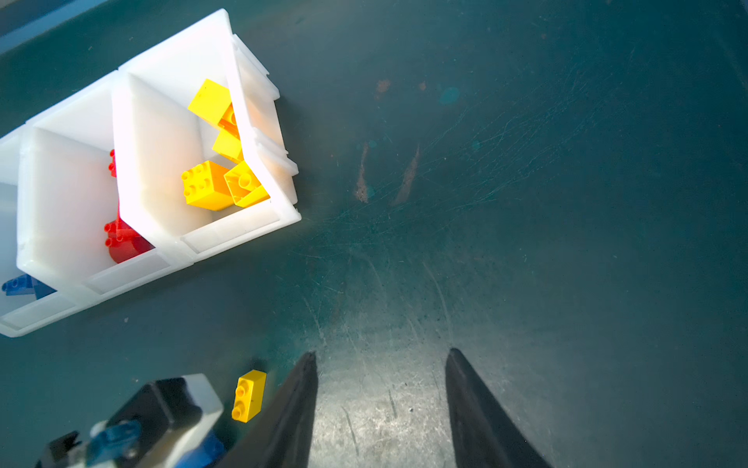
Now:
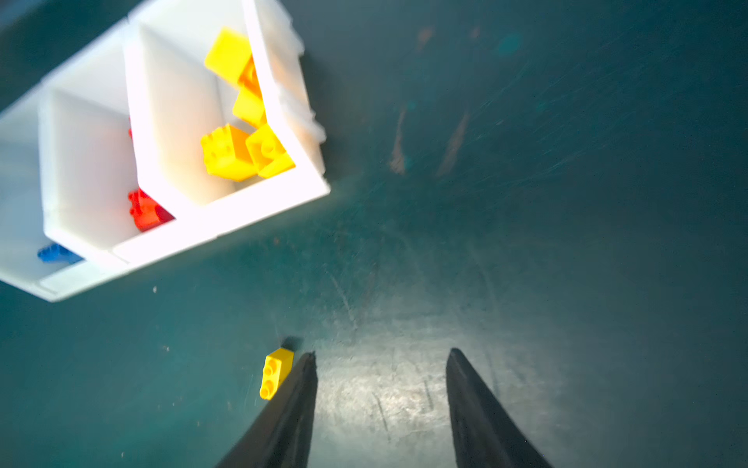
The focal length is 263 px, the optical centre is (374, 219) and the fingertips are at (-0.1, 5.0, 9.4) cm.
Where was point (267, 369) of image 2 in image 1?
[239, 390]
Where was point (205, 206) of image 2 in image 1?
[184, 235]
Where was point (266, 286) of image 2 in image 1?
[239, 310]
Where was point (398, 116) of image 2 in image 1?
[362, 152]
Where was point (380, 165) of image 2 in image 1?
[347, 195]
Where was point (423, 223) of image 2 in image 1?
[384, 245]
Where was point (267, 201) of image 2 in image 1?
[242, 229]
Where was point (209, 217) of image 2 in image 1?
[187, 245]
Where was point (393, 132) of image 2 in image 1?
[357, 166]
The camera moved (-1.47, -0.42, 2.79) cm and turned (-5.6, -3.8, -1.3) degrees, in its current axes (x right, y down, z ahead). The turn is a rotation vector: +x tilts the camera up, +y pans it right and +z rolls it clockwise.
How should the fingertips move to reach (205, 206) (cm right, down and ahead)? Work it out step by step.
In image 1: (184, 235)
Lens distortion: small
Without the rotation = (184, 235) rotated by (5.6, 3.8, 1.3) degrees = (209, 205)
Disparity in x = 209 - 205 = 4 px, too small to triangulate
Depth ≈ 22.3 cm
Right of the camera = (x - centre x) × depth / focal length = (205 - 374) × 22.3 / 263 = -14.3 cm
Down from the camera = (y - centre y) × depth / focal length = (206 - 219) × 22.3 / 263 = -1.1 cm
Offset = (right, down, depth) - fingertips = (-14.3, -1.1, 22.3) - (-0.1, 5.0, 9.4) = (-14.2, -6.1, 12.9) cm
Would closing now pinch that exact spot? no
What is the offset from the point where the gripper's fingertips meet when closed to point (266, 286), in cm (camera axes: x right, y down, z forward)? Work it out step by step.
In image 1: (239, 310)
Lens distortion: small
Without the rotation = (239, 310) rotated by (5.6, 3.8, 1.3) degrees = (262, 277)
Disparity in y = 277 - 286 = -9 px, too small to triangulate
Depth ≈ 25.0 cm
Right of the camera ≈ -10.3 cm
Down from the camera ≈ 6.0 cm
Offset = (right, down, depth) - fingertips = (-10.3, 6.0, 25.0) - (-0.1, 5.0, 9.4) = (-10.2, 1.0, 15.6) cm
Would closing now pinch that exact spot? no
